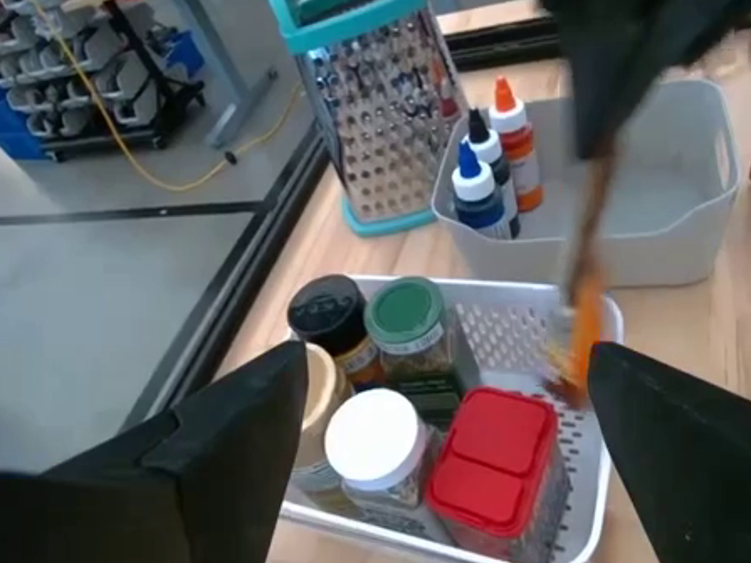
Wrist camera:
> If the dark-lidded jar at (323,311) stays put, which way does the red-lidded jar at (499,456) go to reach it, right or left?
left
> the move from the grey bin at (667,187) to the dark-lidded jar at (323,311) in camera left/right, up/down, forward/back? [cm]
26.0 left, then 9.2 down, then 13.5 back
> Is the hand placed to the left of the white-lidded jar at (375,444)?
no
